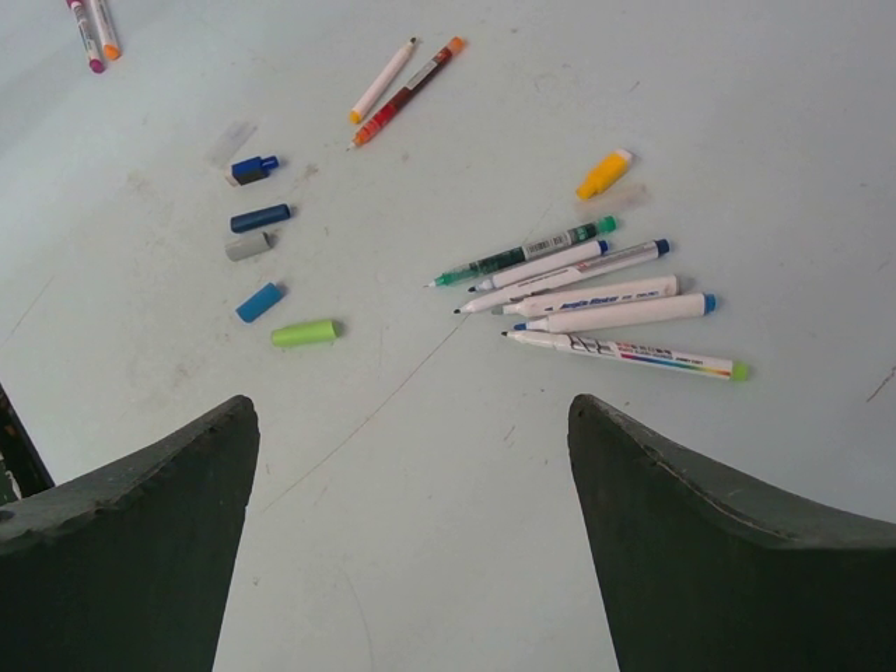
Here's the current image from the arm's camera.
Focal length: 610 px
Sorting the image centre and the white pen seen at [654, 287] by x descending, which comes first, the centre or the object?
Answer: the object
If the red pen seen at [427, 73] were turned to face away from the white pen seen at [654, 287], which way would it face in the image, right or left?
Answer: left
